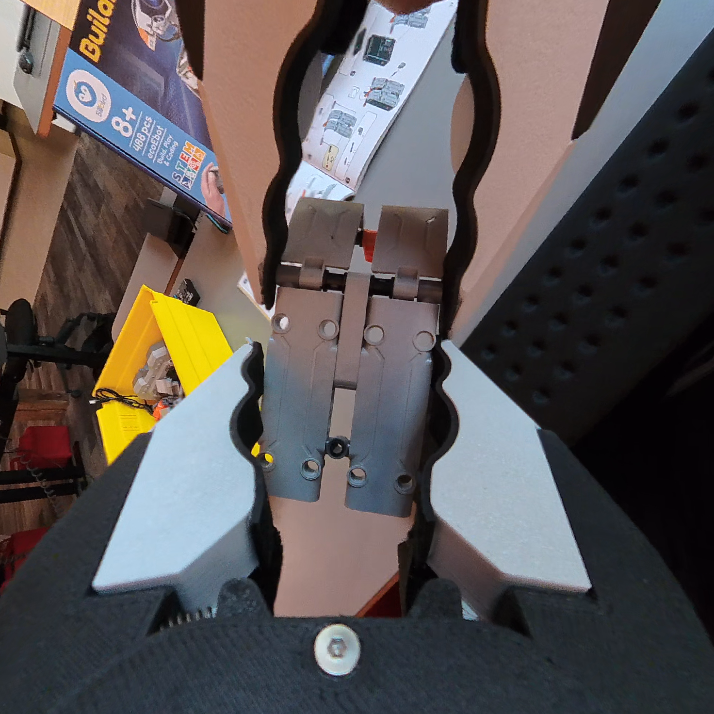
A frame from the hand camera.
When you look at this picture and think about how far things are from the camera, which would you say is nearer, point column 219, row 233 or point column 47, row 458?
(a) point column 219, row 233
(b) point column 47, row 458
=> a
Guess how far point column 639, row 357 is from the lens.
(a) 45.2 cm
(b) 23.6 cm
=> b
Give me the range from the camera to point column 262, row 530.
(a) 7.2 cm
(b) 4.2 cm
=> a
